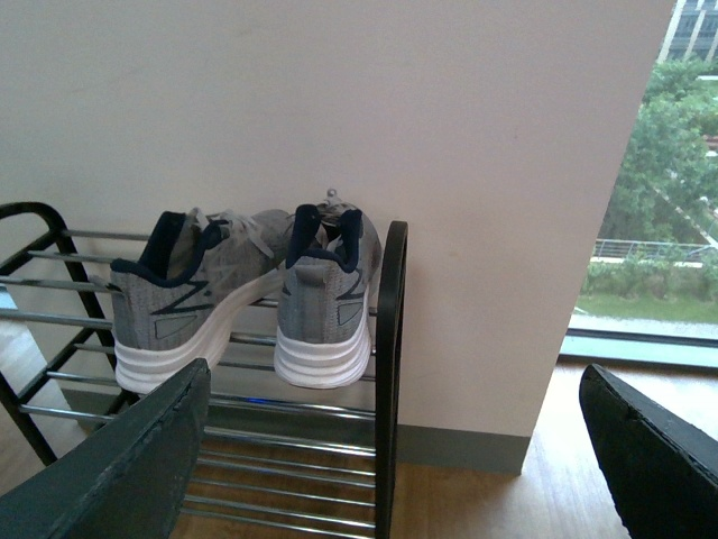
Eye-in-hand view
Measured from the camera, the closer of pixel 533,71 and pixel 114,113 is pixel 533,71.
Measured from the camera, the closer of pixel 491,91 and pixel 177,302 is pixel 177,302.
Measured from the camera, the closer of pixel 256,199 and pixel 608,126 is pixel 608,126.
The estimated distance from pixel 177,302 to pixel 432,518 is 26.1 in.
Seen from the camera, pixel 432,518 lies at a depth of 31.2 in.
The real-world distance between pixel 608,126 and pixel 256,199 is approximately 16.5 in.
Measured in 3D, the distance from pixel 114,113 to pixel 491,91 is 17.5 in.
